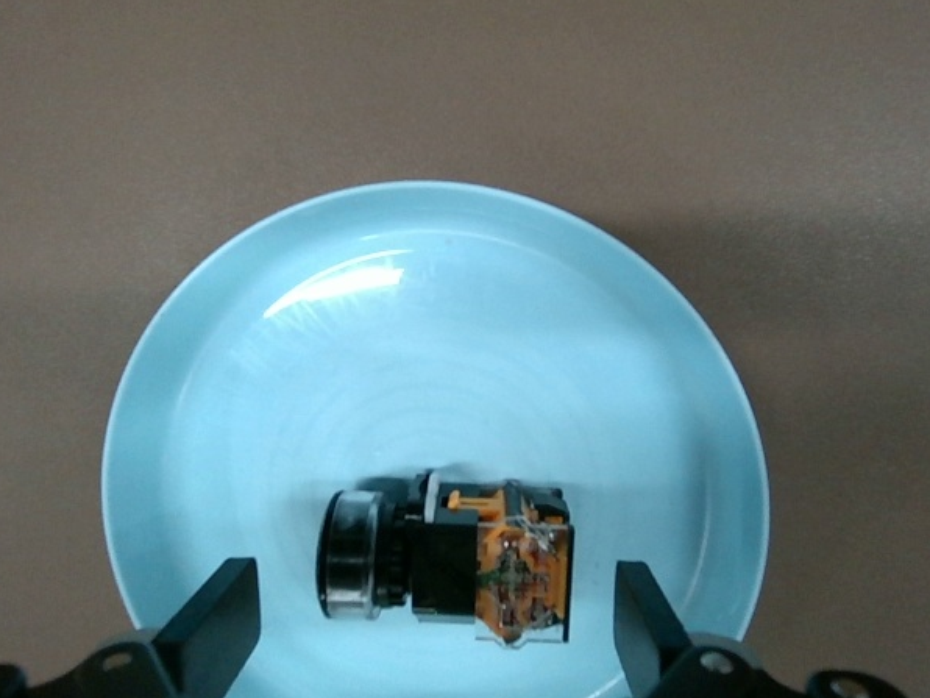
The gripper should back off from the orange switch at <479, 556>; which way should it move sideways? left
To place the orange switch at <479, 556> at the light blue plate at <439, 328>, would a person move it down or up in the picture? up
